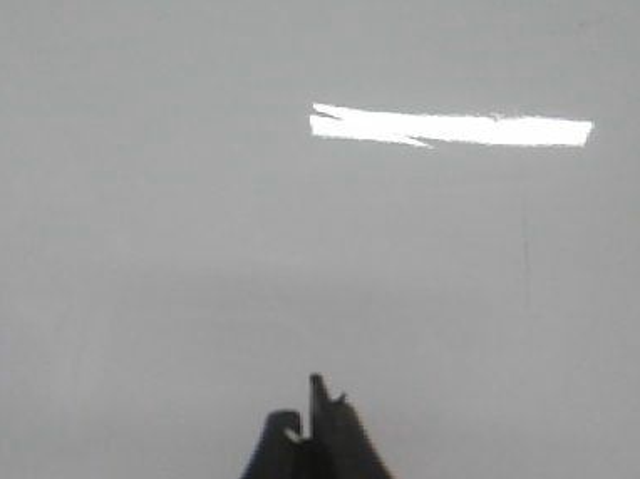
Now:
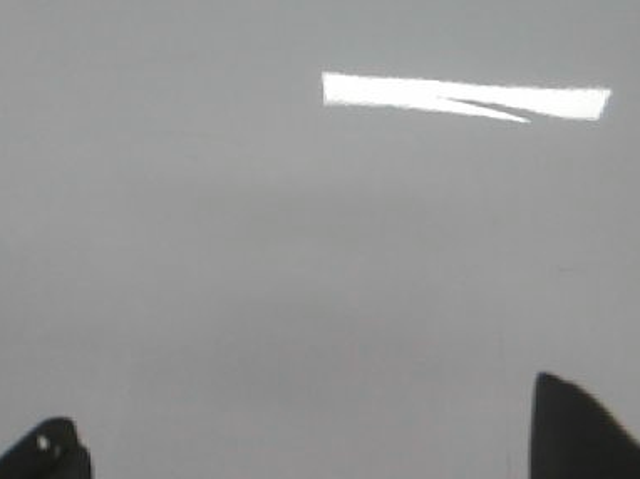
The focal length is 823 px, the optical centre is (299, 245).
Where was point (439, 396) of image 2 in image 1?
[443, 177]
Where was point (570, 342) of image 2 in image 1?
[592, 107]
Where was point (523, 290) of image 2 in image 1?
[537, 49]
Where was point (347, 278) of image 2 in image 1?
[336, 44]
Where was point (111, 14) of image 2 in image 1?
out of view
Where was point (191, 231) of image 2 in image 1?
out of view
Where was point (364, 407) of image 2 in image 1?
[357, 195]
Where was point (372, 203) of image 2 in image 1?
out of view
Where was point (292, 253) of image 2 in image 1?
[272, 17]
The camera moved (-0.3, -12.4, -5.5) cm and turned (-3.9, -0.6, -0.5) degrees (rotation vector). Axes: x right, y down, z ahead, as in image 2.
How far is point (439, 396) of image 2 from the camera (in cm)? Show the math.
Same point in image 1: (443, 177)
Lens distortion: small
Corrected for the turn = (443, 177) rotated by (3.9, 0.6, 0.5) degrees = (454, 121)
Shift in y = 121 - 396 = -275 px
Pixels from centre = 121 - 245 = -124 px
Depth = (focal length * move down - pixels from centre * move ahead) / shift = (823 * (-12.4) - (-124) * (-5.5)) / (-275) = (-10205.2 - 682) / (-275) = -10887.2 / (-275) = 39.6 cm
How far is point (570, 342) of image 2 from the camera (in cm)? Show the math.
Same point in image 1: (592, 107)
Lens distortion: small
Corrected for the turn = (592, 107) rotated by (3.9, 0.6, 0.5) degrees = (607, 51)
Shift in y = 51 - 342 = -291 px
Pixels from centre = 51 - 245 = -194 px
Depth = (focal length * move down - pixels from centre * move ahead) / shift = (823 * (-12.4) - (-194) * (-5.5)) / (-291) = (-10205.2 - 1067) / (-291) = -11272.2 / (-291) = 38.7 cm
